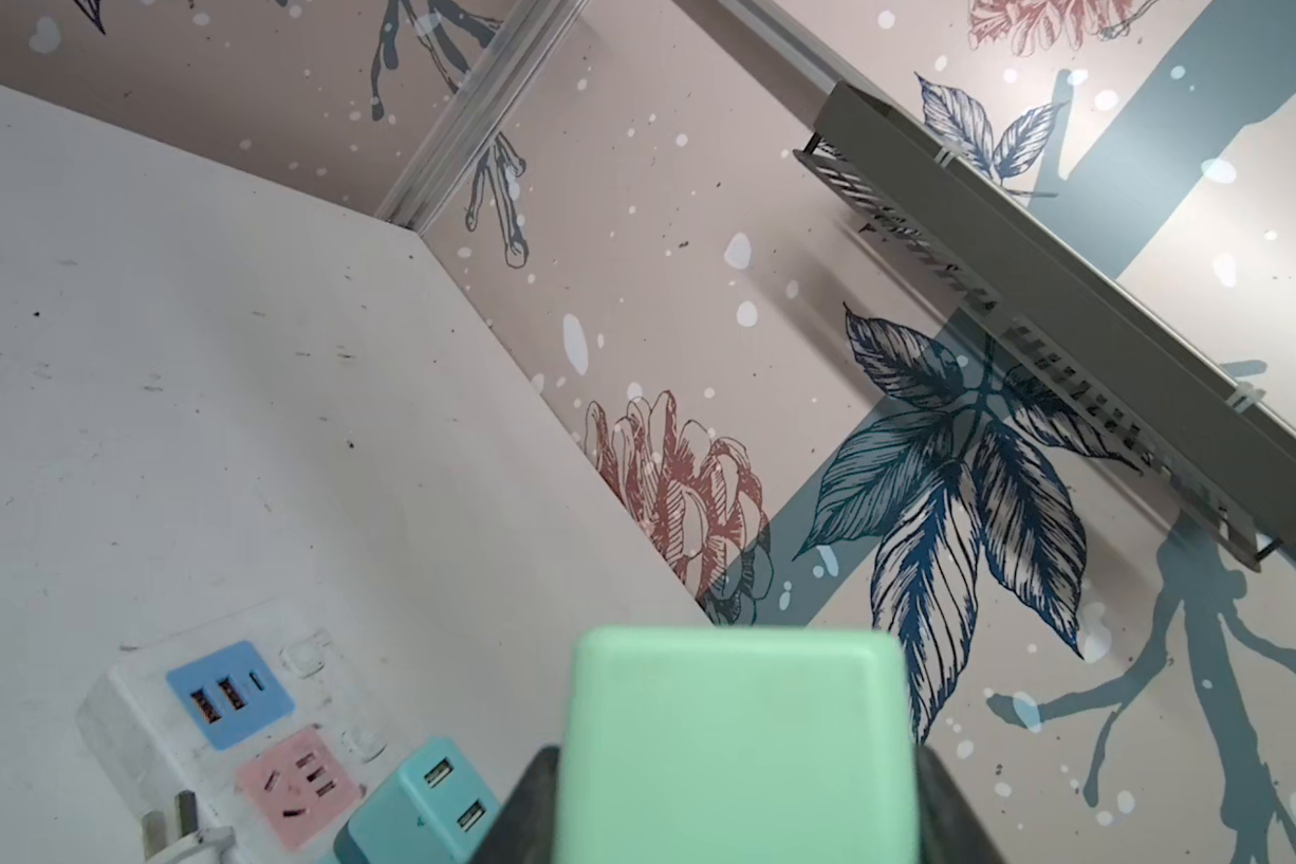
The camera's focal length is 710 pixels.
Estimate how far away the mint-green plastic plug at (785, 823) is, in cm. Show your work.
Physical size ≈ 3.9 cm
Opposite edges: (556, 823), (918, 823)
Size in the image = 918 - 556 = 362 px
Distance from the camera = focal length × physical size / size in the image = 710 × 3.9 / 362 = 7.6 cm
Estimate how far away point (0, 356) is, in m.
0.337
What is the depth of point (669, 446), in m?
0.722
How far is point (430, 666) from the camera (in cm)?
38.3
